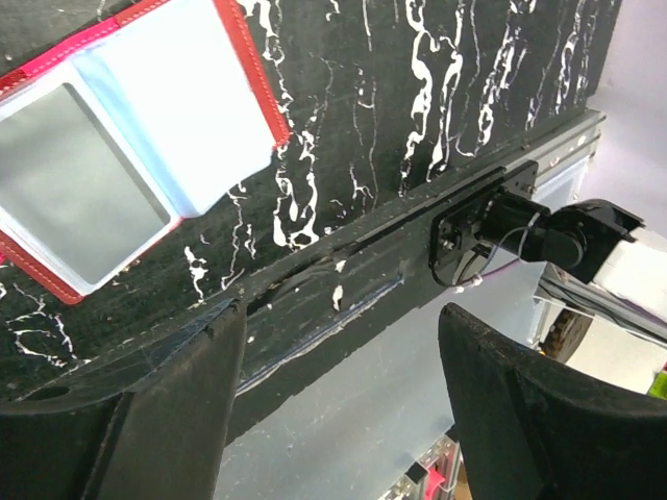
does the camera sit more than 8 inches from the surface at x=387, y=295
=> Yes.
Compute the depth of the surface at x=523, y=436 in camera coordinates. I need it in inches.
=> 3.0 inches.
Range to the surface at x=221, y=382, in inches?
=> 4.8 inches.
